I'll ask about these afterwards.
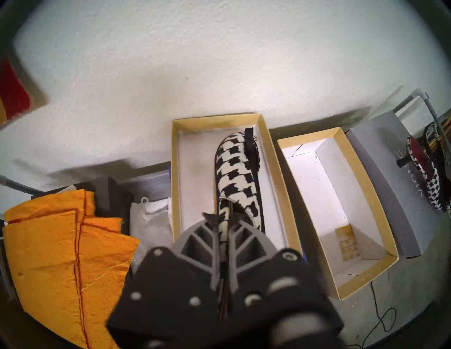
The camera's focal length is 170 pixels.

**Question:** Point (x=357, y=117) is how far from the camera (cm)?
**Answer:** 44.3 centimeters

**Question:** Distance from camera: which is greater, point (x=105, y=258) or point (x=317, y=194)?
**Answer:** point (x=317, y=194)

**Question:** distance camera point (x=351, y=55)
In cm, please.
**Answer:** 21.4 centimeters

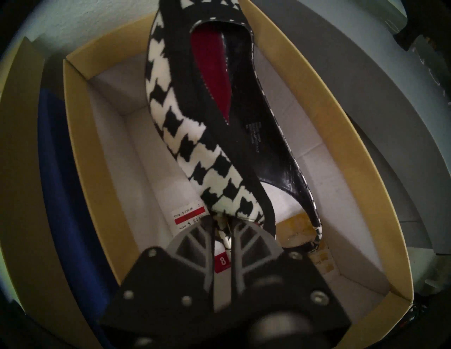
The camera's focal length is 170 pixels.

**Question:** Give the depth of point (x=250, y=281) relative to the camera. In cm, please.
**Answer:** 6.4 centimeters

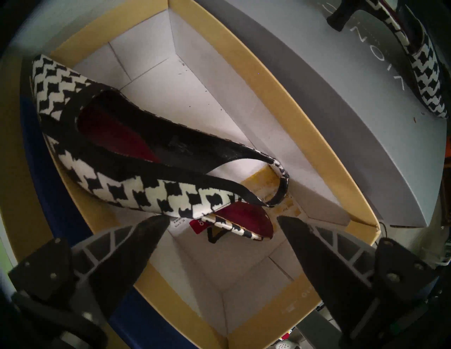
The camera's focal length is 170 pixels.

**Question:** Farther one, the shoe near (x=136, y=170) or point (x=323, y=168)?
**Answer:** point (x=323, y=168)

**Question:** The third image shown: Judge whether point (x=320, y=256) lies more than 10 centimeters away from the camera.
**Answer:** no

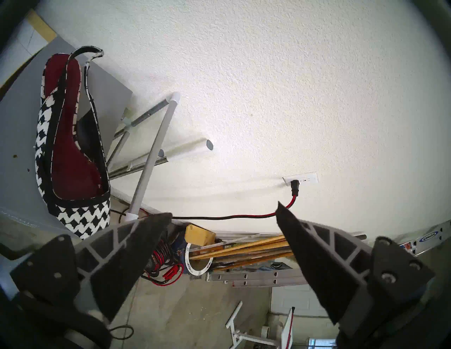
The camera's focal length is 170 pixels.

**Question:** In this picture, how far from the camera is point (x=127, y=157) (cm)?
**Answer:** 63.6 centimeters

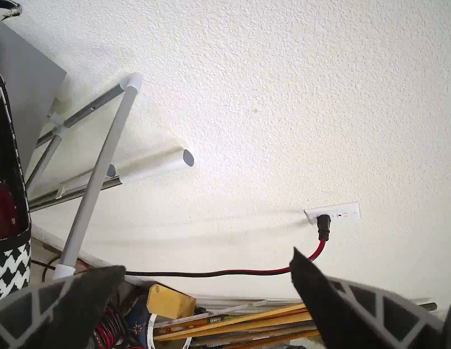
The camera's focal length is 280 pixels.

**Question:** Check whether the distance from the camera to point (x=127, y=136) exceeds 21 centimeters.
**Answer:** yes

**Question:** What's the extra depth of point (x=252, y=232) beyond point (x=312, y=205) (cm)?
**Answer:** 12.9 centimeters

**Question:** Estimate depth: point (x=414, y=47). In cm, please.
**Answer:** 30.5 centimeters

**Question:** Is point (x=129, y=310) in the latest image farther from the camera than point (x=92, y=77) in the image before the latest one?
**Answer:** yes

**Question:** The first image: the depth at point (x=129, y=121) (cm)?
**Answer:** 23.9 centimeters

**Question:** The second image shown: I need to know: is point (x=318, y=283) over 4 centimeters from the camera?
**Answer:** yes

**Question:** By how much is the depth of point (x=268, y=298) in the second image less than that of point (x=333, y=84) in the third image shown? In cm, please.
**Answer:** 4.2 centimeters

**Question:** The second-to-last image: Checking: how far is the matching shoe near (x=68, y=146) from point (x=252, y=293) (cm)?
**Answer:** 333.2 centimeters

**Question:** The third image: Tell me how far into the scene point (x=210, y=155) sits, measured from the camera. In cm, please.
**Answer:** 16.0 centimeters

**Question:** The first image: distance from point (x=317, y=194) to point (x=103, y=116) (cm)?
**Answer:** 42.1 centimeters

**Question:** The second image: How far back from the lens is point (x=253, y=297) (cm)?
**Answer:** 5.6 centimeters

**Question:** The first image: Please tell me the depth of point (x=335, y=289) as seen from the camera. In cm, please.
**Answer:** 22.3 centimeters

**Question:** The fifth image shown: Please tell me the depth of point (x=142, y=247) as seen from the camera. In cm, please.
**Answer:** 90.7 centimeters

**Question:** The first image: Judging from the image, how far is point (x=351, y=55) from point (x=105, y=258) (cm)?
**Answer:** 44.6 centimeters

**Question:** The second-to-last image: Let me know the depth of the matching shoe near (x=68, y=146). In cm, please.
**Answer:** 18.5 centimeters

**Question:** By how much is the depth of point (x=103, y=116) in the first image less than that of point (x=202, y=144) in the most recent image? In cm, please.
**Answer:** 26.3 centimeters

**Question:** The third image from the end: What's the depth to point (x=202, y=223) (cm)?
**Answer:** 18.3 centimeters

